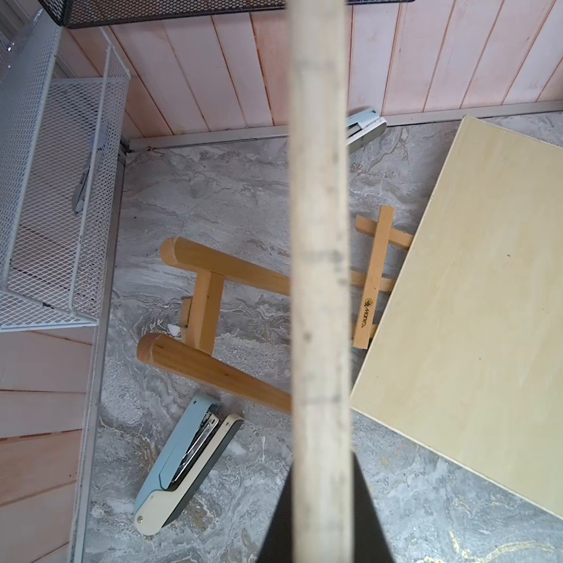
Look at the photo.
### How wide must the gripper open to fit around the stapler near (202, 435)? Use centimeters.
6.1 centimeters.

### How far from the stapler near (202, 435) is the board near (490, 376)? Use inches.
14.2 inches.

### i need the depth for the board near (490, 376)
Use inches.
15.1 inches.

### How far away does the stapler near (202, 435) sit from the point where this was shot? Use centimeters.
39.5 centimeters.

